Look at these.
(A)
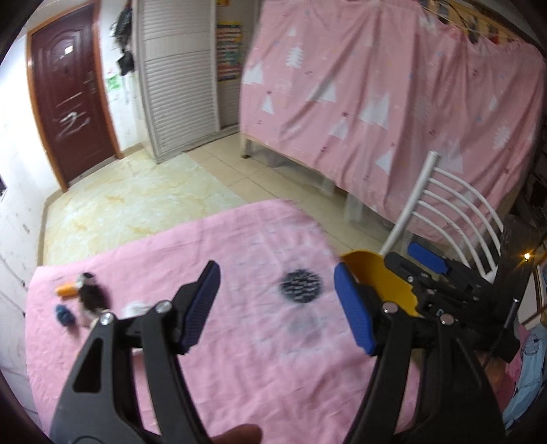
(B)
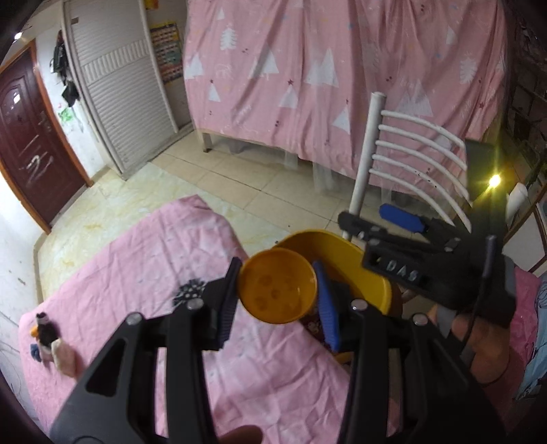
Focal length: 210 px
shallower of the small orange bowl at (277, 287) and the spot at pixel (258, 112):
small orange bowl at (277, 287)
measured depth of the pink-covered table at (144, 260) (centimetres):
23.7
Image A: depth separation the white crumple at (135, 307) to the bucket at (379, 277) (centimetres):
25.8
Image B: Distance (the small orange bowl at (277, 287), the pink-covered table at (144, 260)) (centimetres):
22.0
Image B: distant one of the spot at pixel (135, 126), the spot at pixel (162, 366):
spot at pixel (135, 126)
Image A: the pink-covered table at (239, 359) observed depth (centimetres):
18.6
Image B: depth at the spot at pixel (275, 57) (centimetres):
94.3
